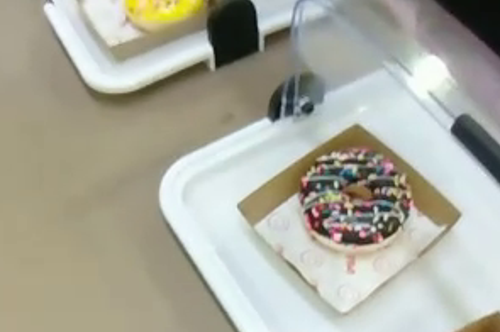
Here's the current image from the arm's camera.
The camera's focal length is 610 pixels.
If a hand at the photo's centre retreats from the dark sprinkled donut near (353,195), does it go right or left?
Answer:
left
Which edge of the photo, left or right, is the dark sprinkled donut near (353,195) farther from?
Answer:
left
